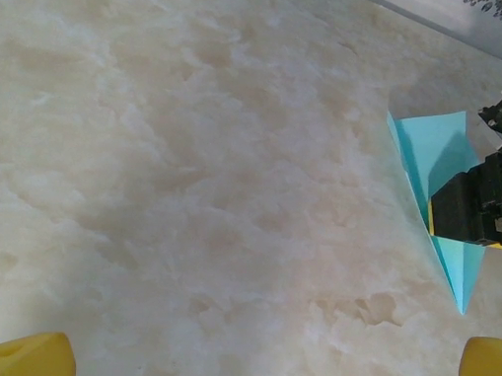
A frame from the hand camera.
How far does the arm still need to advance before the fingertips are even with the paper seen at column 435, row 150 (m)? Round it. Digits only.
0.30
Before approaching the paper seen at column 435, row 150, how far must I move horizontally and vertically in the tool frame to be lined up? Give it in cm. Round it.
right by 16; down by 4
